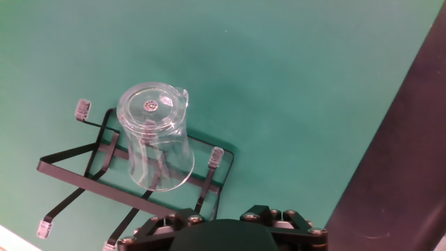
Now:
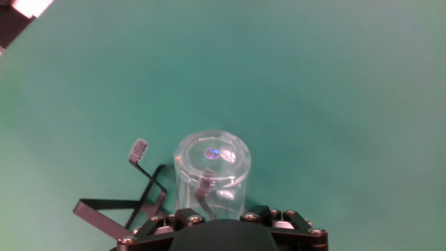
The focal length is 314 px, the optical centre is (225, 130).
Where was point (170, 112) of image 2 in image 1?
[109, 57]
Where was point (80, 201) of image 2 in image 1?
[41, 160]
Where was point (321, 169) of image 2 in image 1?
[253, 98]
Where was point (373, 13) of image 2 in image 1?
out of view
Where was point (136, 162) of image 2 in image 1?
[83, 119]
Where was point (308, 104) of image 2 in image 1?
[239, 38]
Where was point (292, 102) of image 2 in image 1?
[224, 37]
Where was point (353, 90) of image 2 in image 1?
[278, 22]
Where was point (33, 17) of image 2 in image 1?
out of view
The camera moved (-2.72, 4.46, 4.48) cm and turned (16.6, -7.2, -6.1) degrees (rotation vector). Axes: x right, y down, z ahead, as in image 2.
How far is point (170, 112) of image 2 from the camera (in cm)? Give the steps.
Same point in image 1: (109, 57)
Lens distortion: small
Corrected for the turn = (109, 57) rotated by (-16.6, 7.2, 6.1) degrees = (158, 141)
Disparity in y = 141 - 112 = 29 px
Pixels from centre = 141 - 130 = 11 px
Depth = (focal length · move down - pixels from centre · move ahead) / disparity = (314 · 4.46 - 11 · 4.48) / 29 = (1400.44 - 49.28) / 29 = 1351.16 / 29 = 46.6 cm
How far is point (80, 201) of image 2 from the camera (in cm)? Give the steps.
Same point in image 1: (41, 160)
Lens distortion: small
Corrected for the turn = (41, 160) rotated by (-16.6, 7.2, 6.1) degrees = (75, 234)
Disparity in y = 234 - 201 = 33 px
Pixels from centre = 234 - 130 = 104 px
Depth = (focal length · move down - pixels from centre · move ahead) / disparity = (314 · 4.46 - 104 · 4.48) / 33 = (1400.44 - 465.92) / 33 = 934.52 / 33 = 28.3 cm
